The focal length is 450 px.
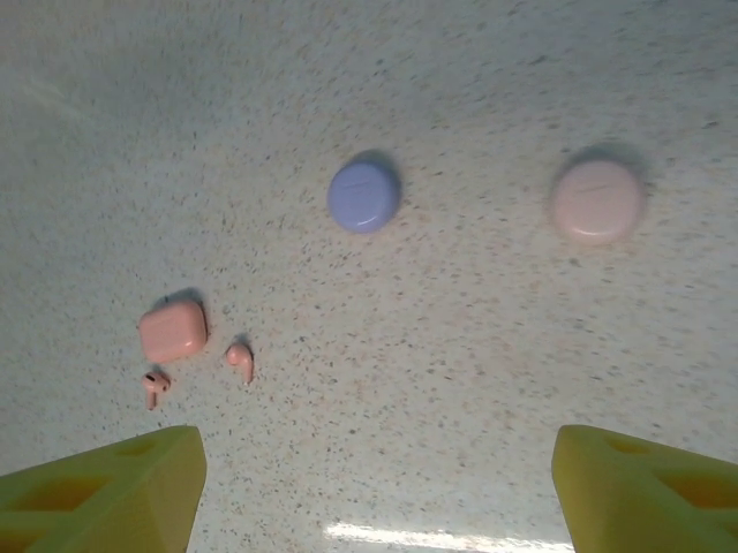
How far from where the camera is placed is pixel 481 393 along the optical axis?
280mm

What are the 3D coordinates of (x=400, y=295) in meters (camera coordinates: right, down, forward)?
(0.020, 0.010, 0.304)

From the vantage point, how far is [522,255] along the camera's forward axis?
0.907 feet

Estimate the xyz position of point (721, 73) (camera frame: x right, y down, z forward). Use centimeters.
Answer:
(19.1, -11.4, 24.4)

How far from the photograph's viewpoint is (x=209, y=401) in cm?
35.7

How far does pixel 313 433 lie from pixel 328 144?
210 mm

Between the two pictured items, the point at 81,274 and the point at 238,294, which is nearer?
the point at 238,294

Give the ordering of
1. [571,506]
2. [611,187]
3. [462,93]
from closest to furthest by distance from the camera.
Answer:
[571,506]
[611,187]
[462,93]

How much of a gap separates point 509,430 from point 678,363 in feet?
0.33

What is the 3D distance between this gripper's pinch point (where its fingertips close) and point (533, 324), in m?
0.20

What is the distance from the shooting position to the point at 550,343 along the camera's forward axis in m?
0.27

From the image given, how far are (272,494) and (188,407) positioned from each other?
0.327ft

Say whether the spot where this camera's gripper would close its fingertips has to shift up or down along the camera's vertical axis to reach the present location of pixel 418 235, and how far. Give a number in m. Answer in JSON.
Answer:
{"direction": "up", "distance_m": 0.065}

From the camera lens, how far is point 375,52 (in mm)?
323

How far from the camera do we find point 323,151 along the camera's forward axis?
1.095 ft

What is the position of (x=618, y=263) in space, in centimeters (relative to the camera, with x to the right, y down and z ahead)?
(14.2, -1.0, 25.7)

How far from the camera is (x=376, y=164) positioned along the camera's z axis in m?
0.30

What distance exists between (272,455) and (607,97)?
32.6 cm

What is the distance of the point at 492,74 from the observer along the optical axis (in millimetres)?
290

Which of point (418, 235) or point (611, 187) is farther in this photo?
point (418, 235)

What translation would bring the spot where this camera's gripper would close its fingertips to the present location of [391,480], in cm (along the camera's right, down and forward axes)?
(1.2, 9.8, 20.5)

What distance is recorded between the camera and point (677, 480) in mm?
70

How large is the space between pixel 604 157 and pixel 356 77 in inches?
6.99

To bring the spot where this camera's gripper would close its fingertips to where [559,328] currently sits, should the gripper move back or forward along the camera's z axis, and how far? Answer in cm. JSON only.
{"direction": "forward", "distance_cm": 17.3}

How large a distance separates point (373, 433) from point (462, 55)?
0.26m

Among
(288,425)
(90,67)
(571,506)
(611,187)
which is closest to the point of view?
(571,506)

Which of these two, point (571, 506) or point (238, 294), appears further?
point (238, 294)
